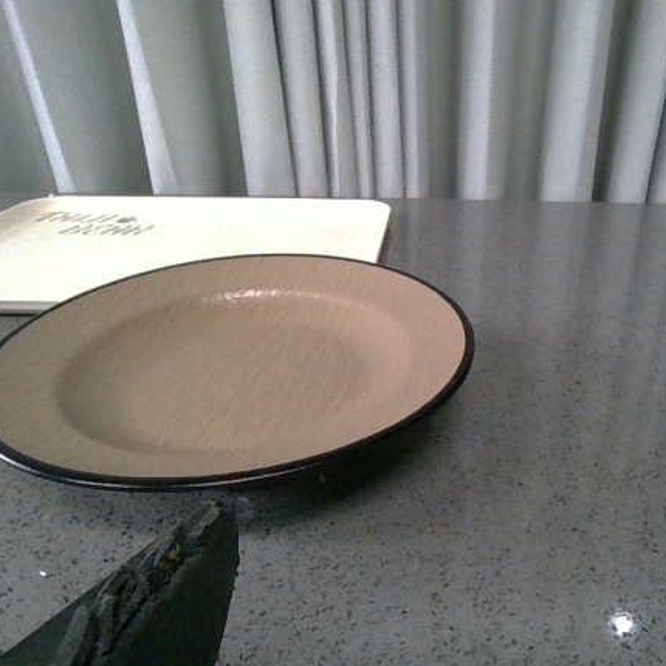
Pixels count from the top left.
fingertip-to-beige plate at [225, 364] lateral offset: Left 11.6 cm
the beige plate depth: 33.1 cm
